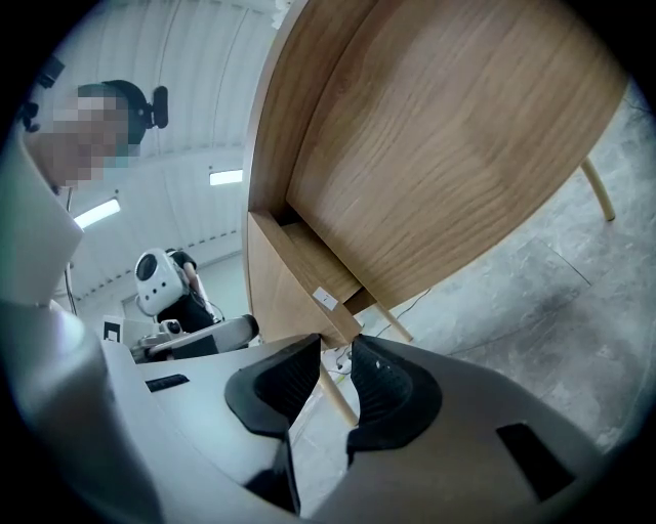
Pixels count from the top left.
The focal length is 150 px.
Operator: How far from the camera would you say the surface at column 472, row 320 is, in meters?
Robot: 0.363 m
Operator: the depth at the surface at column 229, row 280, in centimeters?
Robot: 277.4 cm
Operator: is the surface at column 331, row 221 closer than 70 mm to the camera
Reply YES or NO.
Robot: NO
